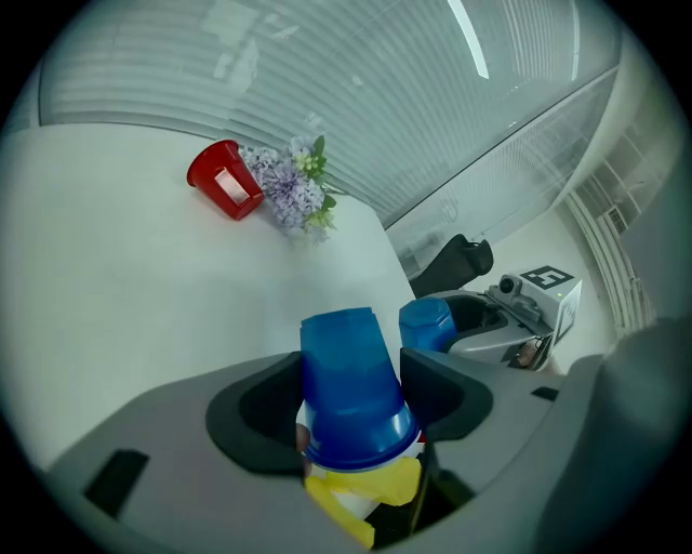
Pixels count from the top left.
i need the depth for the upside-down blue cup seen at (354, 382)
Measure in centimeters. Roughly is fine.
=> 7cm.
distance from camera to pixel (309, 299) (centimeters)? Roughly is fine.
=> 20cm.
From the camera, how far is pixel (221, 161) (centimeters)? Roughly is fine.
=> 13cm.
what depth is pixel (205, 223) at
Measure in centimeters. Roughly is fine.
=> 15cm.
